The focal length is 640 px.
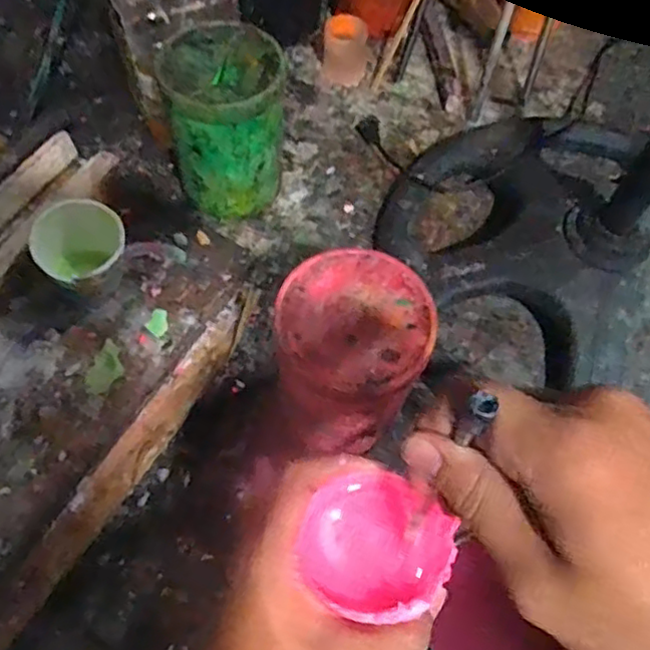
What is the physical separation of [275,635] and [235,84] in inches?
21.54

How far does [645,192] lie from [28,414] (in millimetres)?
679

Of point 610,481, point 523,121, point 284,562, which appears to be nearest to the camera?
point 610,481

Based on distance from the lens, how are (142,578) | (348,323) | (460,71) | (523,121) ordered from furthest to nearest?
(460,71) → (523,121) → (142,578) → (348,323)

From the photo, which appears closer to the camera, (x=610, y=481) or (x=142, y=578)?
(x=610, y=481)

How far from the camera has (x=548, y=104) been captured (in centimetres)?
92.5

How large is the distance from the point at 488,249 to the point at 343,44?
374mm

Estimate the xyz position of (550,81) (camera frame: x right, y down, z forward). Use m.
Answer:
(0.336, -0.363, 0.956)

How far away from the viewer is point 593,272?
2.263 feet

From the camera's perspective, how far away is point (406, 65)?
94.3 cm

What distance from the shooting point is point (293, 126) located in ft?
2.898

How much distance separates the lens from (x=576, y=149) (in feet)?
2.796

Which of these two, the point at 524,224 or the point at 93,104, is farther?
the point at 93,104

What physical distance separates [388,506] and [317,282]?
246mm

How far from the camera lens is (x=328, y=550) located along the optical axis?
13.02 inches

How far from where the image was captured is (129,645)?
58.1cm

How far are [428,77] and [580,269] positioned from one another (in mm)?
408

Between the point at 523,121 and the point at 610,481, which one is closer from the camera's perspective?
the point at 610,481

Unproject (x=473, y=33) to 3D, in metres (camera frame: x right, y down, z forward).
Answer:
(0.232, -0.455, 1.000)

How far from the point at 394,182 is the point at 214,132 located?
0.868 feet

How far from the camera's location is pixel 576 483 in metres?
0.196

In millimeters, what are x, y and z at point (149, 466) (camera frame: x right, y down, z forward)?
(-174, 141, 638)

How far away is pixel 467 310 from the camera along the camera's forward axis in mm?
752
